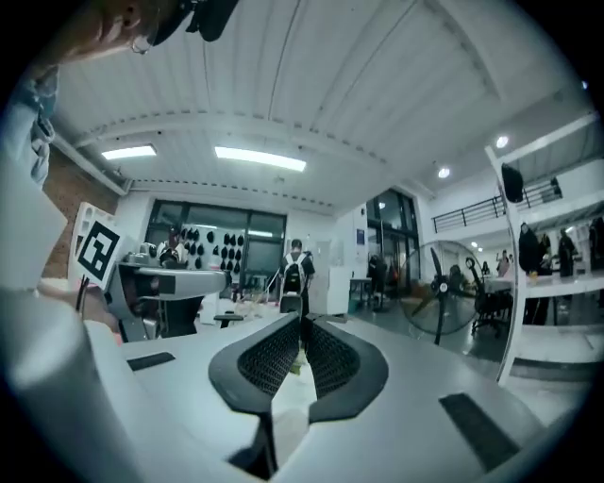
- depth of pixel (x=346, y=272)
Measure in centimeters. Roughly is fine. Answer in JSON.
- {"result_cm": 312}
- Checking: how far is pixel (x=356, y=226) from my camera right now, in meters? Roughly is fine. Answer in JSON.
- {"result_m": 3.96}
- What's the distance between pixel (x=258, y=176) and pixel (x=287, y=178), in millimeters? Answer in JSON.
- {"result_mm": 591}
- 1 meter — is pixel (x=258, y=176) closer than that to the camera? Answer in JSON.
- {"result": false}
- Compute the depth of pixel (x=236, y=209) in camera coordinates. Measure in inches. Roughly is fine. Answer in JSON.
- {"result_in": 133}
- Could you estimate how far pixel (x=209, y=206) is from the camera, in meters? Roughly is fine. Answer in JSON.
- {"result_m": 3.18}
